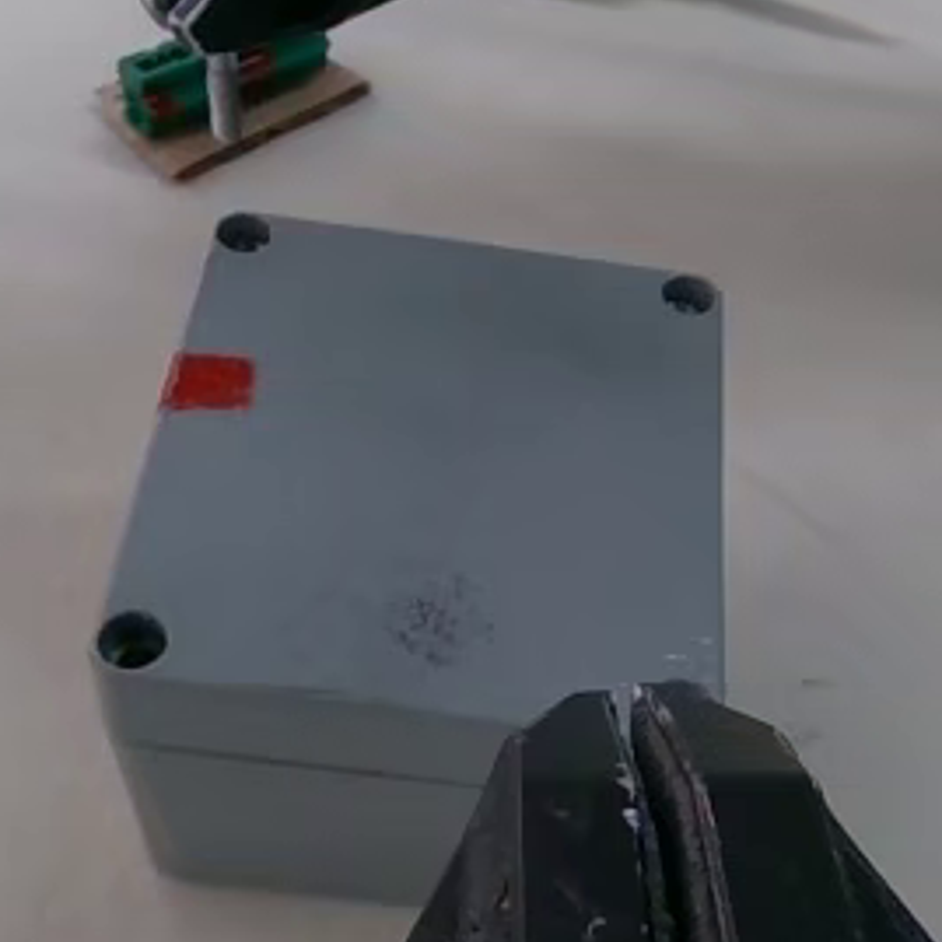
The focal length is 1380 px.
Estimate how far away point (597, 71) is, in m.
0.31
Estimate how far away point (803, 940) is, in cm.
6.6
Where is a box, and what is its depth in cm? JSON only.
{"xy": [428, 513], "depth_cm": 16.2}
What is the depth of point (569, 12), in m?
0.32
